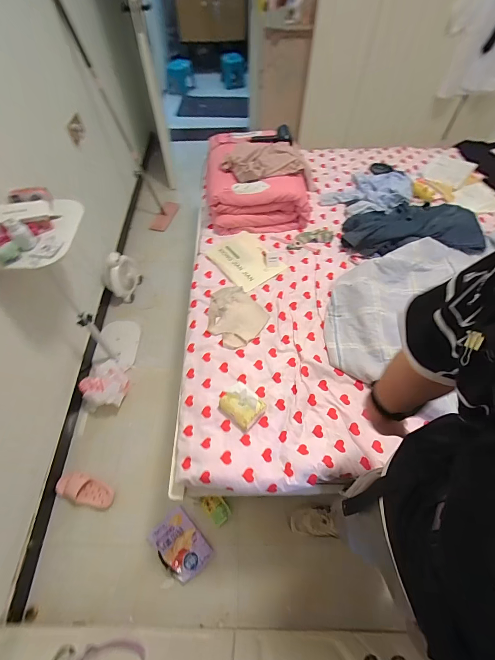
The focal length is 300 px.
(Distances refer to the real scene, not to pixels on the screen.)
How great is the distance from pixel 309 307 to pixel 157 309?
109.3 cm

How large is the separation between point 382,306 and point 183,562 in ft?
3.992

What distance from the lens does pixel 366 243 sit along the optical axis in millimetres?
1353

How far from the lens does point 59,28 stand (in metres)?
1.515

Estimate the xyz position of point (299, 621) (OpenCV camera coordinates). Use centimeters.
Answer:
(18.0, 101.3, 100.5)

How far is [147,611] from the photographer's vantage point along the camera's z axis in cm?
100.8

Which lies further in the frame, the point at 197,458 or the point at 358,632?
the point at 358,632

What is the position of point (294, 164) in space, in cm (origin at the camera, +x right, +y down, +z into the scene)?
(21.4, -76.2, 141.8)

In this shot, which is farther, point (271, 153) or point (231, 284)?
point (271, 153)

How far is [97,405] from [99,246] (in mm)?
899

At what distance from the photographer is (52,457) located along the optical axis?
1.221 meters

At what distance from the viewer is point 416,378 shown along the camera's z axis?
1.555 feet

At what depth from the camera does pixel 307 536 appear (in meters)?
1.141

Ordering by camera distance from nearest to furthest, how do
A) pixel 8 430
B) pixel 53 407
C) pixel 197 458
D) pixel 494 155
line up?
pixel 197 458
pixel 8 430
pixel 53 407
pixel 494 155

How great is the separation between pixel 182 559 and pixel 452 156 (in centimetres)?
248.0

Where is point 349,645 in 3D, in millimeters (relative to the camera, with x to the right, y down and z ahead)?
(303, 937, 861)

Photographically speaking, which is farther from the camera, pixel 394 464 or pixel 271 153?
pixel 271 153

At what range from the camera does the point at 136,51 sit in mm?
1983

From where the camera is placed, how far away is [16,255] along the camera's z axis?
0.914 metres

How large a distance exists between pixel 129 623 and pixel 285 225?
65.43 inches

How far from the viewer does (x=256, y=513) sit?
1.184 meters

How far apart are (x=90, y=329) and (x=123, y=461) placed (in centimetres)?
62.8

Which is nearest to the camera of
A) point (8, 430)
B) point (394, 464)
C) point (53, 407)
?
point (394, 464)
